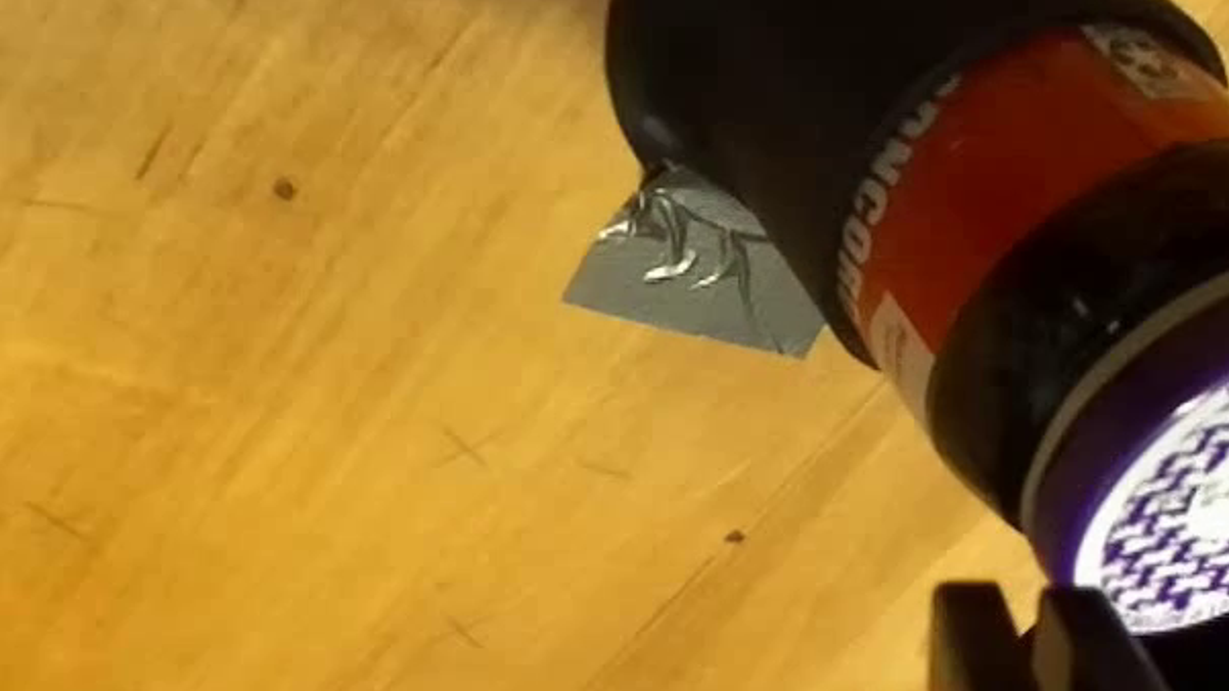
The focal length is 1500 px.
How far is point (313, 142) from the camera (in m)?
0.272
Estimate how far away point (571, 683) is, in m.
0.431
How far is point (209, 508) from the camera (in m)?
0.325
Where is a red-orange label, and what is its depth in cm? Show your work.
Position in the image: (1082, 103)
Endpoints: (852, 315), (1175, 52)
Apparent size = sqrt((1175 - 852)**2 + (315 - 52)**2) = 417 px
Physical size ~ 6.3 cm
Depth = focal length * physical size / apparent size = 1500 * 6.3 / 417 = 22.7 cm
